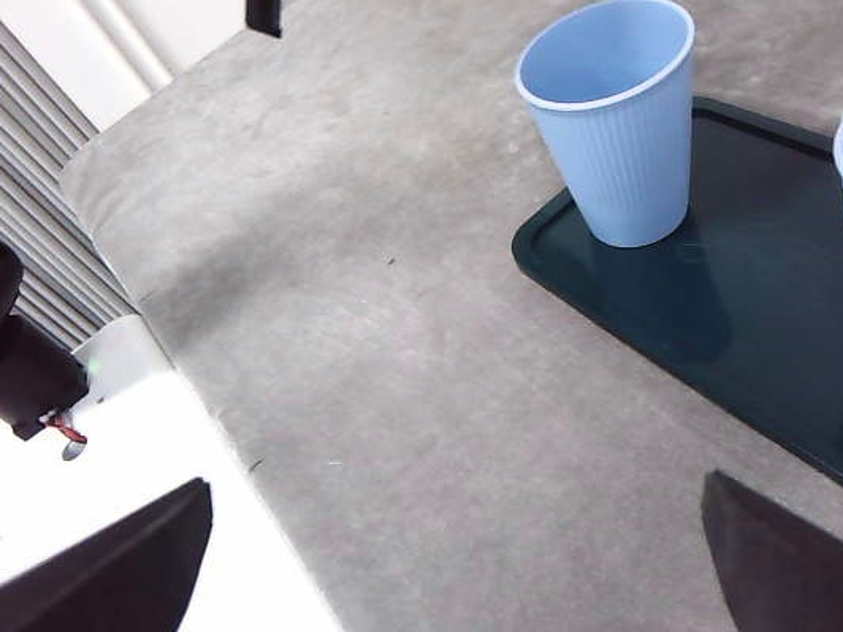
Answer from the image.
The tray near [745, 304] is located 268 millimeters from the end effector's fingertips.
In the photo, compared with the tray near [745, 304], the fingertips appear lower.
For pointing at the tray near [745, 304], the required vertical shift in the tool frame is down.
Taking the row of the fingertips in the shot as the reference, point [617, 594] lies below it.
